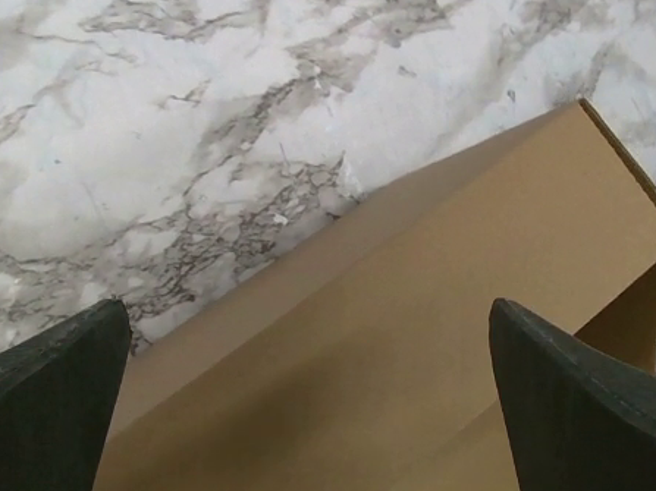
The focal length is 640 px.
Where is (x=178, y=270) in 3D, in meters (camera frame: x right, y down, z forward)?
(-0.083, 0.014, 0.355)

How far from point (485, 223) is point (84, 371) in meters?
0.130

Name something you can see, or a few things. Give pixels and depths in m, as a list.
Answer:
- brown wall [414, 358]: 0.194 m

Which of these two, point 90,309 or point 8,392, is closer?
point 8,392

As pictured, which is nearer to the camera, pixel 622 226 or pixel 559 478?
pixel 559 478

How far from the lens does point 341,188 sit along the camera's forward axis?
1.274 ft

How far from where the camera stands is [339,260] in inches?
8.85

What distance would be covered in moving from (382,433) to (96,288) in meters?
0.209

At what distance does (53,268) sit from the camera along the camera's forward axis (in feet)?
1.099

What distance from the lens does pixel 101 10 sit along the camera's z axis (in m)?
0.350

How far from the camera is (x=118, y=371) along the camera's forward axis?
0.145 m

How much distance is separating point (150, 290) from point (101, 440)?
22.2 centimetres

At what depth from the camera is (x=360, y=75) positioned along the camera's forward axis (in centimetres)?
39.6

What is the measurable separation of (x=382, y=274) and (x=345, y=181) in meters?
0.200

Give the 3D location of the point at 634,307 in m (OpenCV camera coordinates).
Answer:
(0.120, 0.024, 0.247)

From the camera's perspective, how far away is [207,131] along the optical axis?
364mm

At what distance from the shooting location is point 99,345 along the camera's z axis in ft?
0.431

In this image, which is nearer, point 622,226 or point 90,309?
point 90,309
